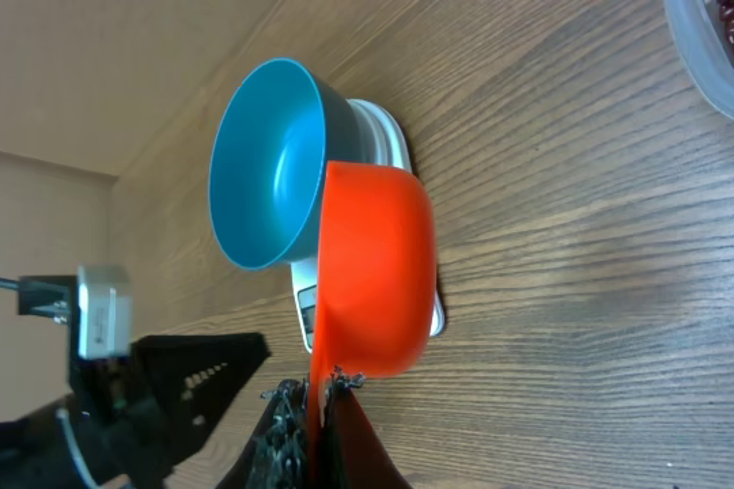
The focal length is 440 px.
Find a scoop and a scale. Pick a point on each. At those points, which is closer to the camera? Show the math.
Scoop: at (375, 256), depth: about 10.4 cm
Scale: at (381, 133), depth: about 34.6 cm
Depths: 10.4 < 34.6
Closer: scoop
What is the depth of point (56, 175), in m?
0.933
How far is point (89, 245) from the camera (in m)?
0.956
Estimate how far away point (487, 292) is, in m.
0.303
